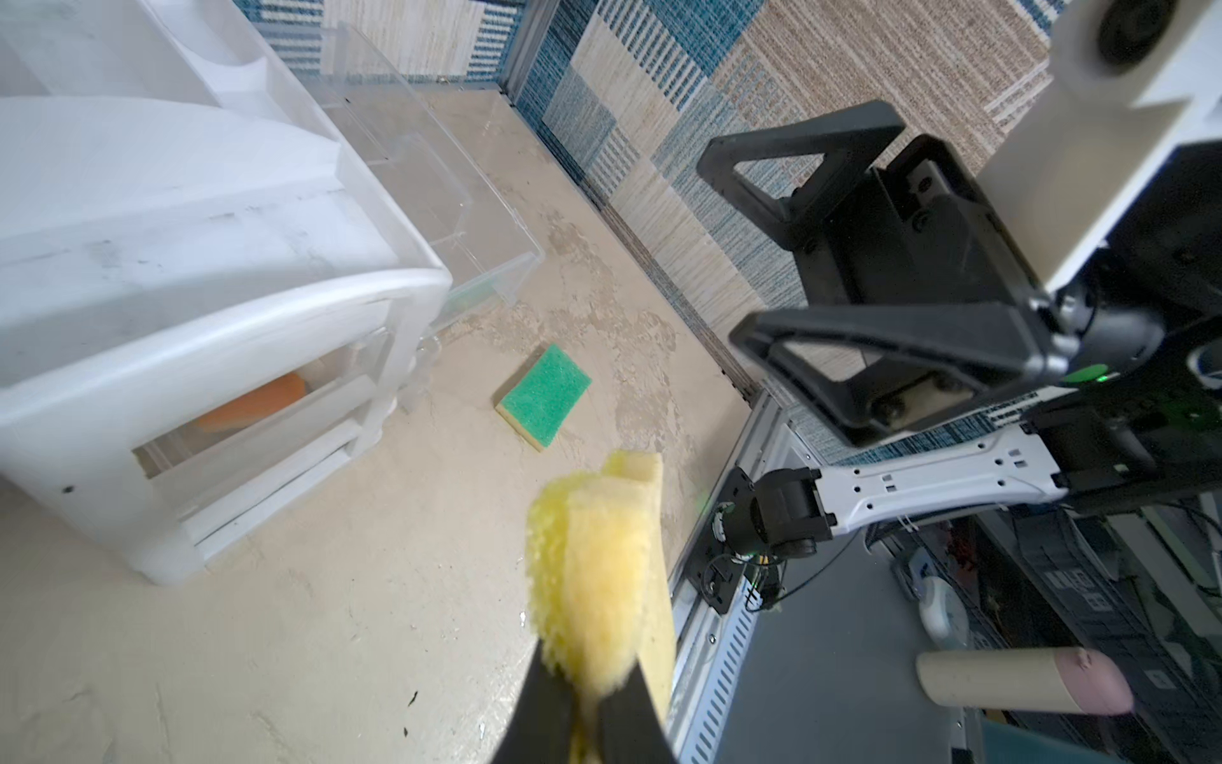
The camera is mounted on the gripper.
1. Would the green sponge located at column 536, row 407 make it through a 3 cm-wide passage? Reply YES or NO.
NO.
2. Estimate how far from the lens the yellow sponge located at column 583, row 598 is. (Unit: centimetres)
It's 7.0 cm away.
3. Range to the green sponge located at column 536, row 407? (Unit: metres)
It's 0.482 m away.
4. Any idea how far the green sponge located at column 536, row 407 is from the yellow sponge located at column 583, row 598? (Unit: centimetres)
Estimated: 41.6 cm.
